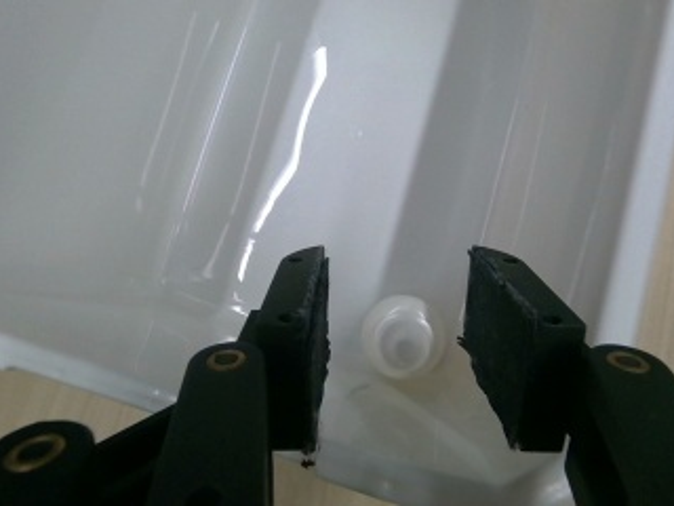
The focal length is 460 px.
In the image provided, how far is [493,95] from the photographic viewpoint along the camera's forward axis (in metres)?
0.231

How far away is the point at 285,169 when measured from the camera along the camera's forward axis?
0.239 meters

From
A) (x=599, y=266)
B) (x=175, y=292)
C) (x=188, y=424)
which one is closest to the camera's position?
(x=188, y=424)

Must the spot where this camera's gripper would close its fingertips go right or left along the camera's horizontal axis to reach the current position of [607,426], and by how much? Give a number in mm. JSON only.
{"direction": "right", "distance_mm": 20}

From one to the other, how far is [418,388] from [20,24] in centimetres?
20.5

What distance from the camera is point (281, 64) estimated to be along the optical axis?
0.812ft

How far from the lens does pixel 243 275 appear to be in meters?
0.234

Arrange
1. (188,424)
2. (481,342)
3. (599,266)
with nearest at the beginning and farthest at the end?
(188,424)
(481,342)
(599,266)

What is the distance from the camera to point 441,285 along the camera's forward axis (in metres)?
0.222

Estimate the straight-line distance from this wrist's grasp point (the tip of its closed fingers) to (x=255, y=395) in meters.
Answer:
0.058

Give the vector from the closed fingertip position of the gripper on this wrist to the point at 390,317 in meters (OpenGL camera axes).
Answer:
(0.011, -0.023, -0.105)

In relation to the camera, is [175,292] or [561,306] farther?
[175,292]

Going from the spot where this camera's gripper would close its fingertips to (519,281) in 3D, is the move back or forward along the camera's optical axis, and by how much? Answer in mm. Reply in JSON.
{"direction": "back", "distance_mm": 27}

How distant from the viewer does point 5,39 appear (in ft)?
0.476

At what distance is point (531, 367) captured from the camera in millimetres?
73

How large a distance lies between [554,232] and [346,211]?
0.102 metres

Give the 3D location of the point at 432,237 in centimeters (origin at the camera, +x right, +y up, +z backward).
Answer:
(4.8, 0.8, -22.5)

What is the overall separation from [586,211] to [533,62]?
8.3cm

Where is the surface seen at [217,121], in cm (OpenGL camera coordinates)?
(-6.3, 7.0, -24.7)

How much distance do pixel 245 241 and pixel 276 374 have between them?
0.546ft

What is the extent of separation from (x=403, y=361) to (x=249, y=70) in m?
0.173

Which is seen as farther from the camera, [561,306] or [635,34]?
[635,34]

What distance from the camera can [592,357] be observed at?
2.68 inches

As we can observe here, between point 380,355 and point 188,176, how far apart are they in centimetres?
13.5

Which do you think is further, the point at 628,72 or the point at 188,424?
the point at 628,72

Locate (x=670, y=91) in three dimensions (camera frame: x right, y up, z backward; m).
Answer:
(0.168, 0.081, -0.220)

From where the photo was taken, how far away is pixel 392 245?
0.227 m
